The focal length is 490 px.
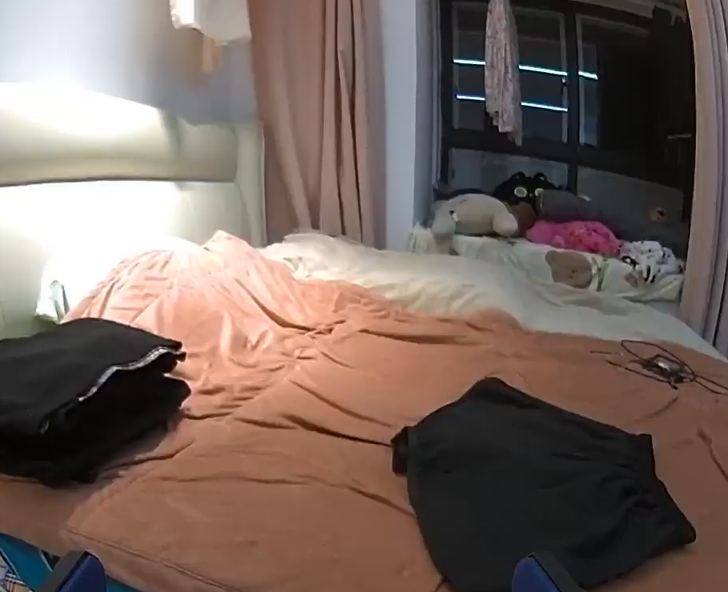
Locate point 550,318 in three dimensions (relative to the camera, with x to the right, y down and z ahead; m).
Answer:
(0.561, 0.046, 1.418)

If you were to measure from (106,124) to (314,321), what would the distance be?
0.811 metres

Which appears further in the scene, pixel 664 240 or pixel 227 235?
pixel 664 240

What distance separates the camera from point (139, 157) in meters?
1.346

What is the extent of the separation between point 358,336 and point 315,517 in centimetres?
64.2

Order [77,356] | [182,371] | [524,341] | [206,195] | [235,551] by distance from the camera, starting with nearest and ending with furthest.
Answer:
[235,551], [77,356], [182,371], [524,341], [206,195]

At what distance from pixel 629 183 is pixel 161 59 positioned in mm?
2414

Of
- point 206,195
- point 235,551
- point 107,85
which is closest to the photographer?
point 235,551

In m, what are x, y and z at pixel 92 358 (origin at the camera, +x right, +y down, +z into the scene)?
(-0.322, 0.063, 0.523)

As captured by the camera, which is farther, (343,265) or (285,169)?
(285,169)

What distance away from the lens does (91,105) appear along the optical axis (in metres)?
1.142

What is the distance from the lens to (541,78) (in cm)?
258.0

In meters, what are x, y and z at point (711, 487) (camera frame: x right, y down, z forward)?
(0.461, 0.208, 0.489)

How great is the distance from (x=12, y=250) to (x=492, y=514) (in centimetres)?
101.3

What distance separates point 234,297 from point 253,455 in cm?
60.3

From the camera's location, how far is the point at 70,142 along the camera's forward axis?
1.062 m

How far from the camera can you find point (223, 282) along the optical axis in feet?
3.677

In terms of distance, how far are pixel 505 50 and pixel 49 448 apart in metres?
2.342

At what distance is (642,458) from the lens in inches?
19.82

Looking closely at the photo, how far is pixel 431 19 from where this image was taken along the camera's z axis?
7.323ft

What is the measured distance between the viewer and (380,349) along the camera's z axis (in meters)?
0.975

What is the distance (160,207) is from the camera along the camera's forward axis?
1.439 metres

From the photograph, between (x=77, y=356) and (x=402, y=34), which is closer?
(x=77, y=356)
